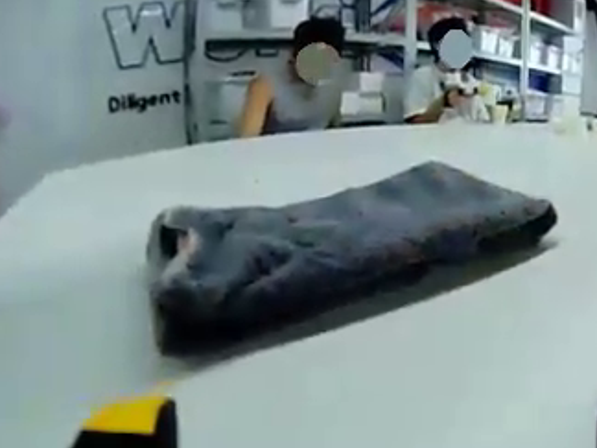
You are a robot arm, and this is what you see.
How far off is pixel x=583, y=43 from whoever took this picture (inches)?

172.7 in

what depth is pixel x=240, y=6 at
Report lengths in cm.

222.9 cm

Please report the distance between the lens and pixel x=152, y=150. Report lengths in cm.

283.3 cm

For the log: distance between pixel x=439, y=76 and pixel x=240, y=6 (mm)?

1347 mm

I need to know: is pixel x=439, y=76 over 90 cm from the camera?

Yes

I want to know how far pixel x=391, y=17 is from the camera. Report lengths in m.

3.246 m

